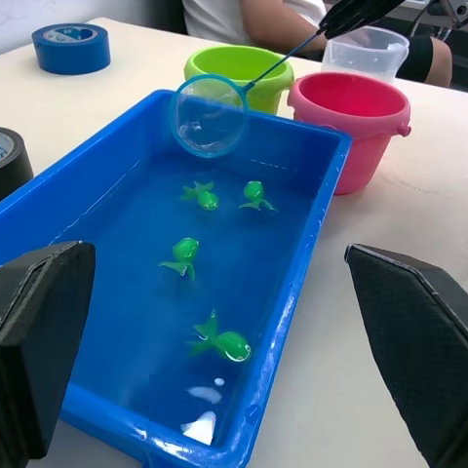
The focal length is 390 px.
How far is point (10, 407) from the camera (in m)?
0.061
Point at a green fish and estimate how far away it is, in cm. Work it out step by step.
Position in the image: (232, 346)
Opposite edges: (196, 326), (233, 361)
Size in the image = √((233 − 196)² + (361 − 326)²) = 51 px
Actual size ≈ 3.1 cm
Depth = focal length × actual size ÷ size in the image = 390 × 3.1 ÷ 51 = 23.7 cm
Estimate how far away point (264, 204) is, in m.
0.338
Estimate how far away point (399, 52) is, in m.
0.393
